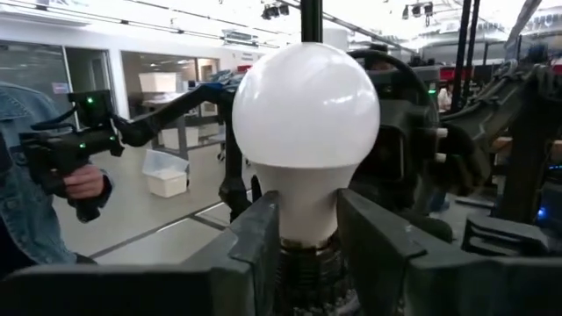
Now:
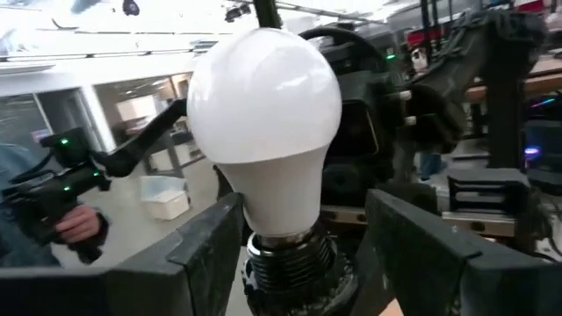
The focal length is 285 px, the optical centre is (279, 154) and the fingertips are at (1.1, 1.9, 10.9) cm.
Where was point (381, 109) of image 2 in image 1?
[414, 140]
